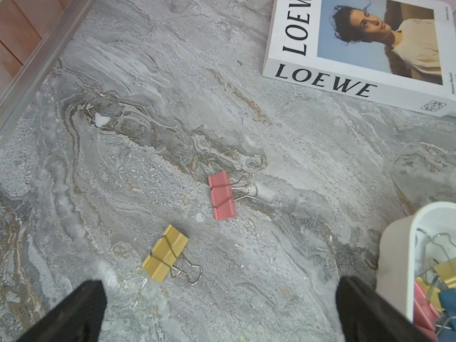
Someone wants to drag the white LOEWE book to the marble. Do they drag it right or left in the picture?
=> left
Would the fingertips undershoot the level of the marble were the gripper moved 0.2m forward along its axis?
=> yes
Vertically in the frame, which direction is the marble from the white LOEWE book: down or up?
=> down
